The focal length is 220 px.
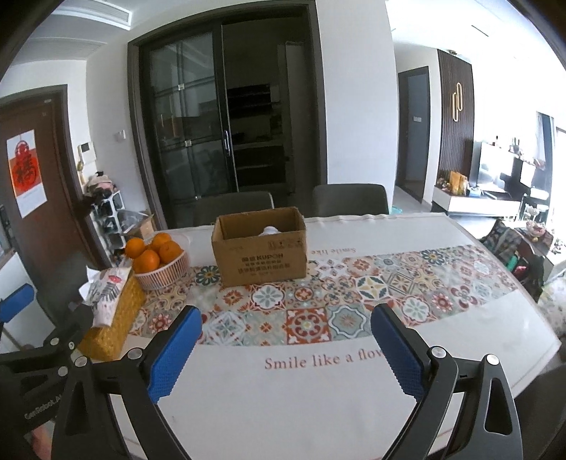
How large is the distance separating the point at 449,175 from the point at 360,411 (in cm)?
317.1

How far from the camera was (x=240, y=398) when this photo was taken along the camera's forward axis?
0.308 m

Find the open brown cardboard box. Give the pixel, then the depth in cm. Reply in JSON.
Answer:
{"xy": [260, 248], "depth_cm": 53.3}

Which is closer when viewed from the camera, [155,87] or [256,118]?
[155,87]

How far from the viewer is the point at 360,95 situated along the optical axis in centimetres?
136.4

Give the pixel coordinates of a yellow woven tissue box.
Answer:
[111, 324]

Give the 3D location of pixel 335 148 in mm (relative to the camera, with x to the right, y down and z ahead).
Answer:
(394, -621, 1572)

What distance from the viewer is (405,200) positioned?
3.061 meters

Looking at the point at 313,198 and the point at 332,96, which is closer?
the point at 313,198

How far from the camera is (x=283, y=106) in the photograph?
1.634 metres

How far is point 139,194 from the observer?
5.581 feet

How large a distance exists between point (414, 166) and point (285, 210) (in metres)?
3.626

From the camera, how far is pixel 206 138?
162.1cm

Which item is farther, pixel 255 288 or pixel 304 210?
pixel 304 210

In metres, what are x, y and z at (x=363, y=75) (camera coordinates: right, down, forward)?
(0.595, -1.176, 1.283)

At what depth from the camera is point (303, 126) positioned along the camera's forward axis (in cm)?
170.2

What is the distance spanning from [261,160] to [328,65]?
228.6cm

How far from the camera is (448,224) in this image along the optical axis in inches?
31.67

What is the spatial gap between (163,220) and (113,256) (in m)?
0.698

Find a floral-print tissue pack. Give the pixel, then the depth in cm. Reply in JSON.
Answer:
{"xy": [107, 293], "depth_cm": 36.9}
